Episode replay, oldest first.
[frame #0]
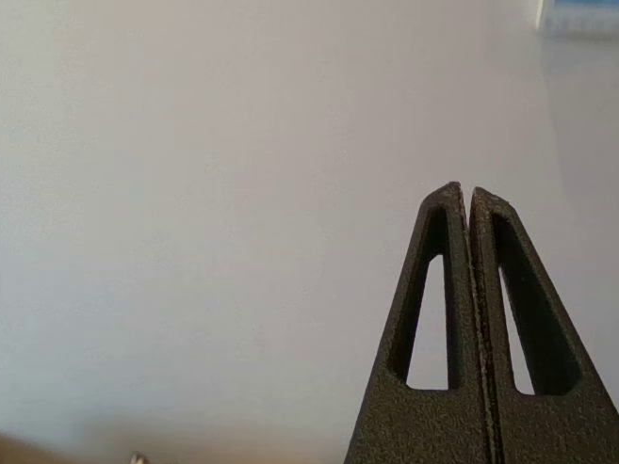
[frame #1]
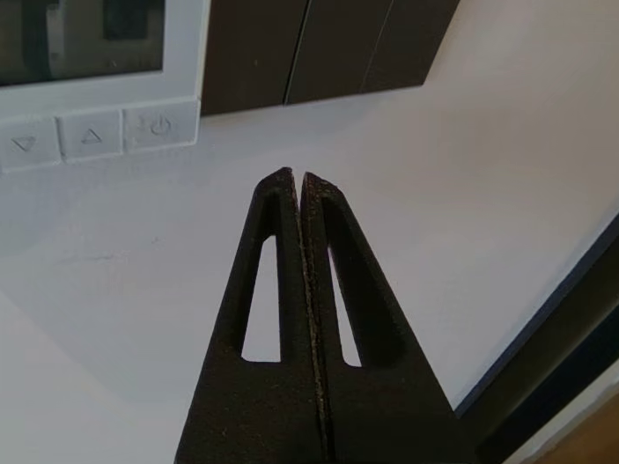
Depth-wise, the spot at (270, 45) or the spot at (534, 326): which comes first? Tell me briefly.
The spot at (270, 45) is the nearer one.
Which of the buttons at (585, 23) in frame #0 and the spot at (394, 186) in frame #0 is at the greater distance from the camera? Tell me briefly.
The spot at (394, 186) in frame #0 is the more distant one.
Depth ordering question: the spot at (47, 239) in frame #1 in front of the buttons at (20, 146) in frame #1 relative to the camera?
Nope
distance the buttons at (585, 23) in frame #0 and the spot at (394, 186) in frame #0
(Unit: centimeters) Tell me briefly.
The distance is about 24.1 centimetres.
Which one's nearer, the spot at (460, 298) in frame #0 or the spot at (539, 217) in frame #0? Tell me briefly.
It looks like the spot at (460, 298) in frame #0 is nearer.
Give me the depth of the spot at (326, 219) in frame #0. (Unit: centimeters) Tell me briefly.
Depth: 65.3 centimetres.
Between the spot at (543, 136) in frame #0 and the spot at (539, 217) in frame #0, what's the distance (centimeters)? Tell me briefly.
They're about 9.3 centimetres apart.
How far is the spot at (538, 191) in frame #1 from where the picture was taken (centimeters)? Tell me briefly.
It's about 32.7 centimetres away.
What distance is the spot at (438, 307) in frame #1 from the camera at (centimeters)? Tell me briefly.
Approximately 37.7 centimetres.
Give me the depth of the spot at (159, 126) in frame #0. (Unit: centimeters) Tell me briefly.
Looks like 61.0 centimetres.
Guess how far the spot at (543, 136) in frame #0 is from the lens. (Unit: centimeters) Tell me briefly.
58.6 centimetres or so.
